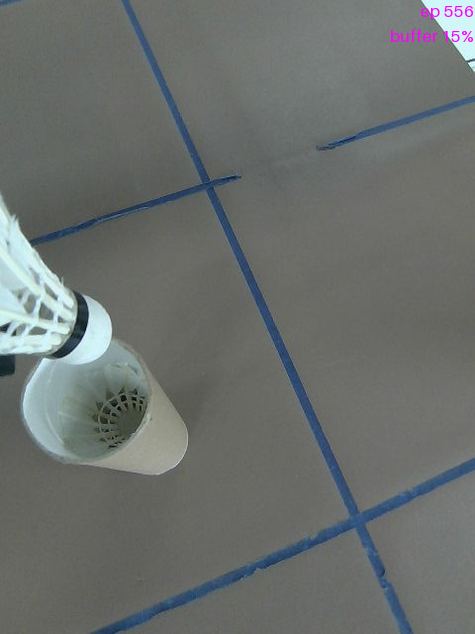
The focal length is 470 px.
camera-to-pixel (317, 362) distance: 0.472 m
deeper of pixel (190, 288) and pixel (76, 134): Pixel (76, 134)
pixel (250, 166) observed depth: 0.567 m
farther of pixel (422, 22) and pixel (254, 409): Pixel (422, 22)
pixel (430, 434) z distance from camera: 0.443 m
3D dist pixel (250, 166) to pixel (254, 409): 0.295 m
